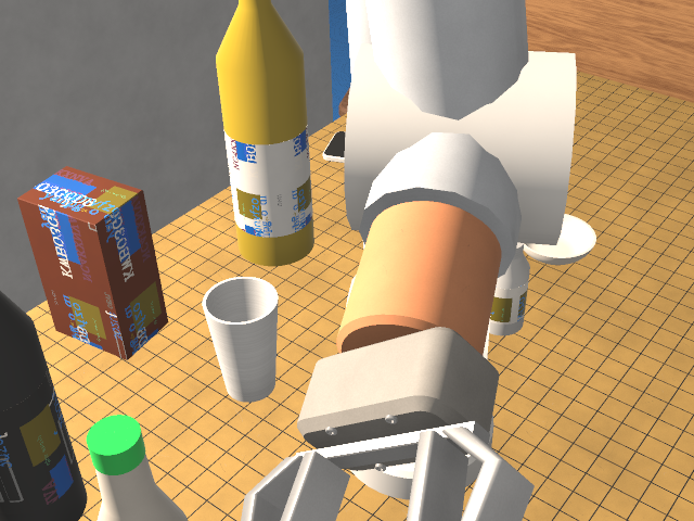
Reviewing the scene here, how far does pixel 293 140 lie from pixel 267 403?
0.270 m

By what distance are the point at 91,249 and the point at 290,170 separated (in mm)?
229

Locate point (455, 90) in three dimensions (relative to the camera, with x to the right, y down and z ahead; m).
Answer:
(0.052, -0.081, 0.429)

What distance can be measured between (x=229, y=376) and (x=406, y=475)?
0.195 meters

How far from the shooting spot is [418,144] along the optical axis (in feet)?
1.436

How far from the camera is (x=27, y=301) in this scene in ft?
4.429

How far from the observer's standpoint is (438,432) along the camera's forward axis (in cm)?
35.4

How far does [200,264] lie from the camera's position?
3.326 ft

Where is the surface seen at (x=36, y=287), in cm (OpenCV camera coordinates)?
(-46.6, 4.0, 135.3)

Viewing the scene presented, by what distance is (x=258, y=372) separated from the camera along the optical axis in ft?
2.681

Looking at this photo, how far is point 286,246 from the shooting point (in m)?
0.995

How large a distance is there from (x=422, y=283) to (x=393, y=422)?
0.209 ft

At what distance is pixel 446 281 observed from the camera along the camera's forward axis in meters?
0.392

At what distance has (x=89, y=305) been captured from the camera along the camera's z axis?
0.869 m

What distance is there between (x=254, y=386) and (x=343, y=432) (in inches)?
17.93

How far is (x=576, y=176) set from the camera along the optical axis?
1142mm

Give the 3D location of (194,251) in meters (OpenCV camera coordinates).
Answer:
(-0.175, -0.011, 1.034)
